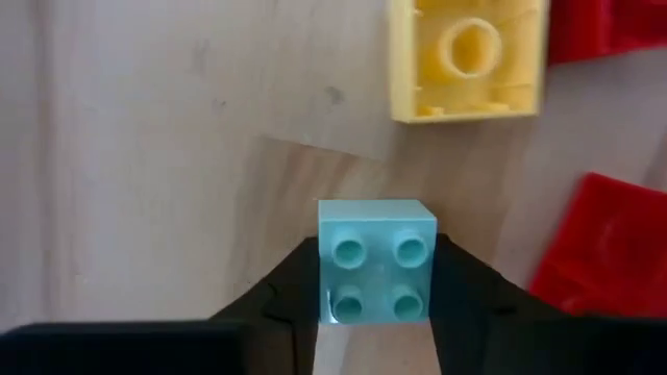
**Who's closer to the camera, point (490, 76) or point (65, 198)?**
That's point (490, 76).

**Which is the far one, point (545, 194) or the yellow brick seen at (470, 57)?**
Probably point (545, 194).

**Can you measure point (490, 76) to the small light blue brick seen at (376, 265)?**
Somewhere around 5.3 centimetres.

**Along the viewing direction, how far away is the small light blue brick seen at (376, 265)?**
About 8.8 centimetres.

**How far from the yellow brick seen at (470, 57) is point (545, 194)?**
About 5.6 centimetres apart.

